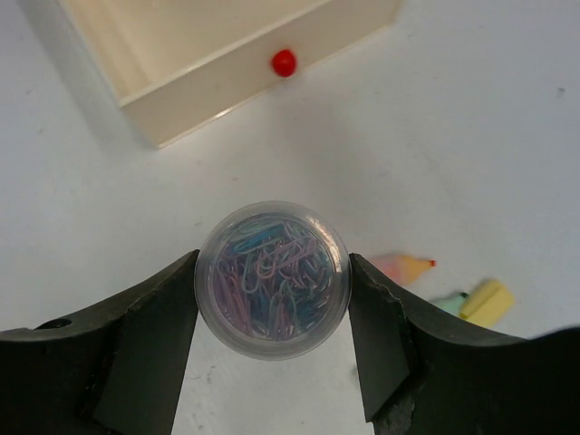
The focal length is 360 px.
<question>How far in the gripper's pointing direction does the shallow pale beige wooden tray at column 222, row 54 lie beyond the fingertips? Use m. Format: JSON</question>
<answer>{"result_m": 0.130}</answer>
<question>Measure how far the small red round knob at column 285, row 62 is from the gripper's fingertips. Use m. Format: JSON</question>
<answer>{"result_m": 0.163}</answer>
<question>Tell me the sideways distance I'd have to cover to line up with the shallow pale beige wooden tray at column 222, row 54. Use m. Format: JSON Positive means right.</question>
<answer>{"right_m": -0.035}</answer>
